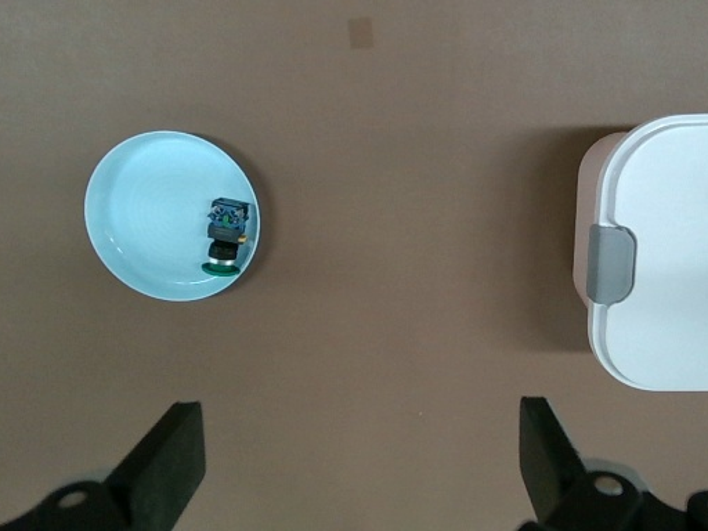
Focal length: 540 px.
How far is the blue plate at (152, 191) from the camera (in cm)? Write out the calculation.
True size ≈ 18.3 cm
Opposite edges: (172, 132), (172, 300)
Apparent size = 300 − 132 = 168 px
Distance from the camera = focal length × true size ÷ apparent size = 540 × 18.3 ÷ 168 = 58.8 cm
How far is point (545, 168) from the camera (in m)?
0.571
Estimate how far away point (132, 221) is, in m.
0.580
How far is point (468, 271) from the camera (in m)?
0.596
